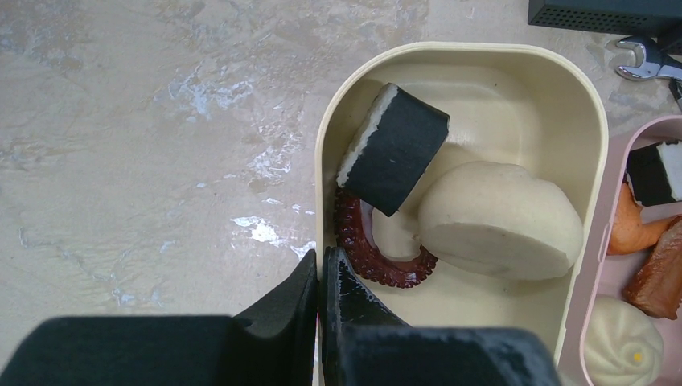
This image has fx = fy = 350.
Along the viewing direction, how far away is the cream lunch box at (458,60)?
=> 12.2 centimeters.
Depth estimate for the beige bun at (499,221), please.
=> 11.1 centimeters.
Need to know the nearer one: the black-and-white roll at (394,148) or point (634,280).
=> The black-and-white roll at (394,148).
